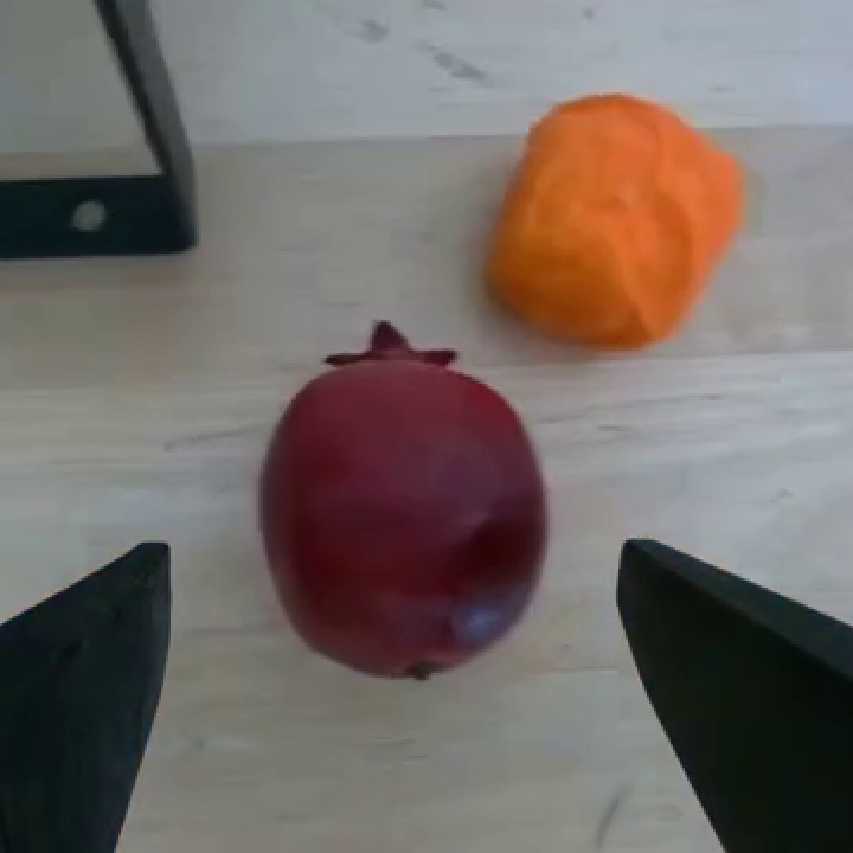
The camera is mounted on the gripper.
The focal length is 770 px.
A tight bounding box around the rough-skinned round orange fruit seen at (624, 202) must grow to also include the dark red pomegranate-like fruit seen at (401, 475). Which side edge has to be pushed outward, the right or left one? left
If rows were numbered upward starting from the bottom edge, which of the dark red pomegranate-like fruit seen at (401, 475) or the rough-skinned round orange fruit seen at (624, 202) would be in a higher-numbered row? the rough-skinned round orange fruit
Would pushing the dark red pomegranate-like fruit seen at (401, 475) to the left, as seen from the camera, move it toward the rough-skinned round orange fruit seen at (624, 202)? no
